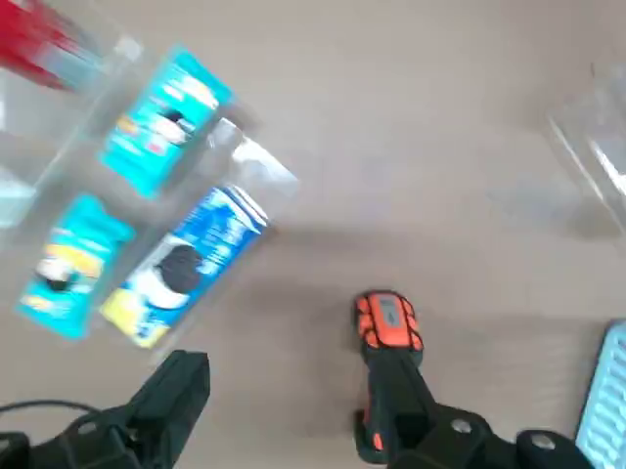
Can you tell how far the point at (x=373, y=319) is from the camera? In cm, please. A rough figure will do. 44
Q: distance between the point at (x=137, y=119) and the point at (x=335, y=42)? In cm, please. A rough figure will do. 25
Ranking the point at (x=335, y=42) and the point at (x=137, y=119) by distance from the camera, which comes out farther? point at (x=335, y=42)
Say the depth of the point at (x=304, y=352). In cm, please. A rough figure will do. 49
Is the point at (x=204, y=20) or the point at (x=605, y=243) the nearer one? point at (x=204, y=20)
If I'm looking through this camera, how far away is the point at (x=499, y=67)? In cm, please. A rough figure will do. 45
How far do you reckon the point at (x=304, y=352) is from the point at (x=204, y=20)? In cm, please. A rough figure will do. 42
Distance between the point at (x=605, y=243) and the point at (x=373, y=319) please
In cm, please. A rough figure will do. 33
